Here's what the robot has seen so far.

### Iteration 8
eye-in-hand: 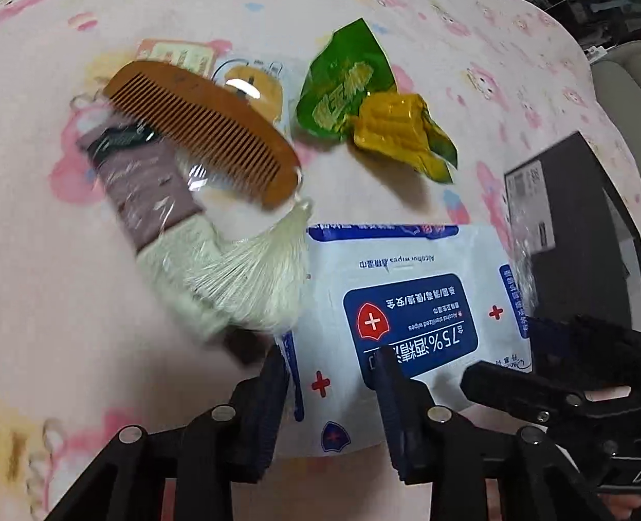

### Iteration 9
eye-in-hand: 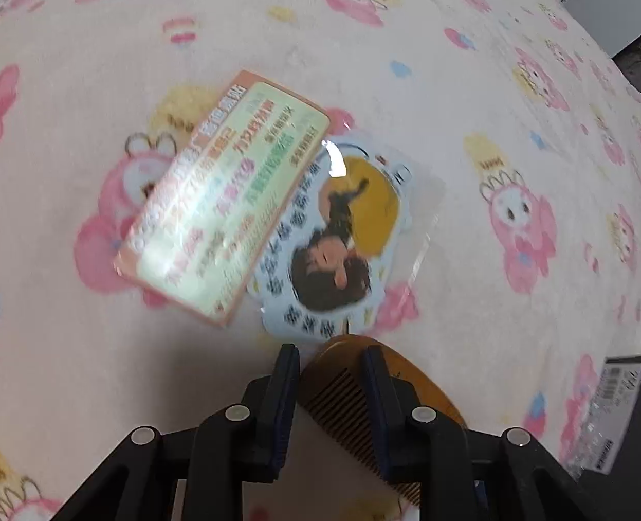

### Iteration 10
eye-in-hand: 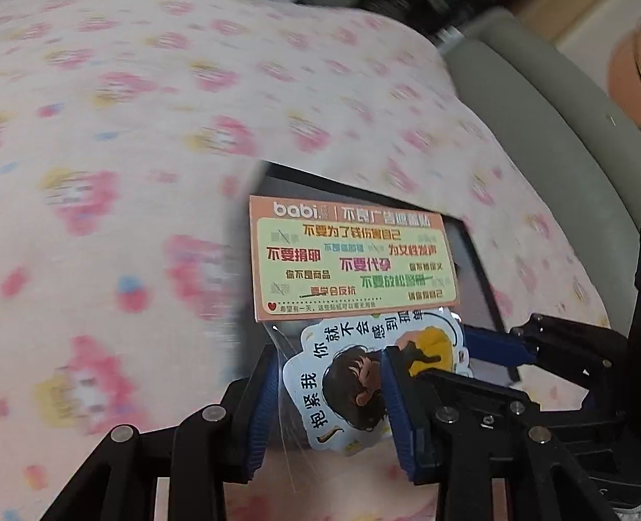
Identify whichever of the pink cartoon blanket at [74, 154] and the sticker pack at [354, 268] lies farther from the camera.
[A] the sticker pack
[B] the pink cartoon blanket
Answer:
B
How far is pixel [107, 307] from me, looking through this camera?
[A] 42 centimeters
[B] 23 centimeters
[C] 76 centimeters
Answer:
B
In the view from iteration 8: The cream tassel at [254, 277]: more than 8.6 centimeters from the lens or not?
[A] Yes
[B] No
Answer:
A
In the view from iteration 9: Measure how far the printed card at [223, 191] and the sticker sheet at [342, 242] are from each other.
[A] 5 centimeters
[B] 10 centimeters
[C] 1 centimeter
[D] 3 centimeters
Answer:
A
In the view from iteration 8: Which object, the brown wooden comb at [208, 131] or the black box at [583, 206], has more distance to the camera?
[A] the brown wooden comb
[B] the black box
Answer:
B
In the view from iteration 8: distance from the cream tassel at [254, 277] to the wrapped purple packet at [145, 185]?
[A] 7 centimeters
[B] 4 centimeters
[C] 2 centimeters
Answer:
A
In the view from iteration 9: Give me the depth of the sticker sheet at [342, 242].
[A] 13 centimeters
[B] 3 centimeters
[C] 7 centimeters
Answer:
A
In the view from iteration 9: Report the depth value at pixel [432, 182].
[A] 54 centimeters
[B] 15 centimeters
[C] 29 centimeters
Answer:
B
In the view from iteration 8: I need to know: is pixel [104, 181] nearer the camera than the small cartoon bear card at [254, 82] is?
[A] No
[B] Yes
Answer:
B
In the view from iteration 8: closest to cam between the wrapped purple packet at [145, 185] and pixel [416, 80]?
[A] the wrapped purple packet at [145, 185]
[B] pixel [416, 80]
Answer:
A
